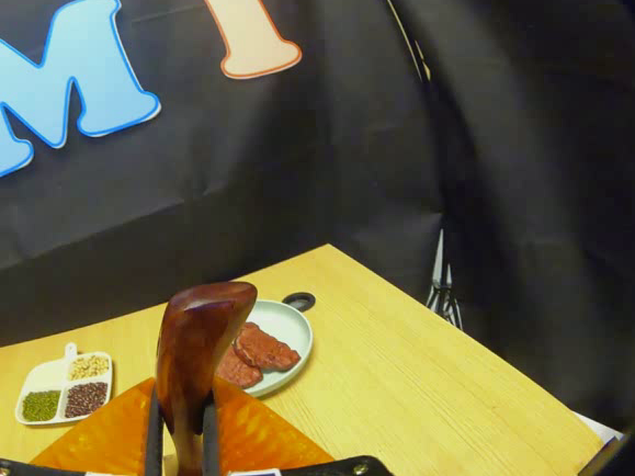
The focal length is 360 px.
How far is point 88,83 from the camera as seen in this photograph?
44.7cm

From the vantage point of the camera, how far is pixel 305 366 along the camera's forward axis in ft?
1.390

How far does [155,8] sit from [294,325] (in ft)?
2.132

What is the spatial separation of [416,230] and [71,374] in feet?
2.503

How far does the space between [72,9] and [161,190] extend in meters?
0.433

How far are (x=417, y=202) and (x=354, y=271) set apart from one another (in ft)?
0.939

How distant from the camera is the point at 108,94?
0.470 m

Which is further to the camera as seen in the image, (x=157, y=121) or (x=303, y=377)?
(x=157, y=121)

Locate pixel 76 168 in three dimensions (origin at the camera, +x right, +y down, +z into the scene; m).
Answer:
(-0.392, -0.136, 0.475)

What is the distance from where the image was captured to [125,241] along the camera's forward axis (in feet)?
1.803

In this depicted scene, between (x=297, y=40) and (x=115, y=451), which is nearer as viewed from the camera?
(x=115, y=451)

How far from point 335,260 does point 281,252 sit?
0.111 metres

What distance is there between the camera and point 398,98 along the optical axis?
699mm

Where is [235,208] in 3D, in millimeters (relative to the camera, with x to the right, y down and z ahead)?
(-149, -60, 627)

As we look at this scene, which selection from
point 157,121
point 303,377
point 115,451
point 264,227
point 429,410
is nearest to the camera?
point 115,451

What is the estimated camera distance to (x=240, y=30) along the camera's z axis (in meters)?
0.539

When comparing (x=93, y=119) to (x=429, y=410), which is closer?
(x=429, y=410)

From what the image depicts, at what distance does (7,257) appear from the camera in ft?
1.454

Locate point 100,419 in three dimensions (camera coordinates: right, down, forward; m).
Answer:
(-0.064, 0.071, 0.086)

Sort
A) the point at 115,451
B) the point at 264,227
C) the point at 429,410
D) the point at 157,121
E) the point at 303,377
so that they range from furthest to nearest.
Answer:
the point at 264,227 > the point at 157,121 > the point at 303,377 > the point at 429,410 > the point at 115,451

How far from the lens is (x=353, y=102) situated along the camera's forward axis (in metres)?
0.664

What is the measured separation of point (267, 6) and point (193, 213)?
1.594 feet

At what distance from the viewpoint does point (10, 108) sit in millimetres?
387
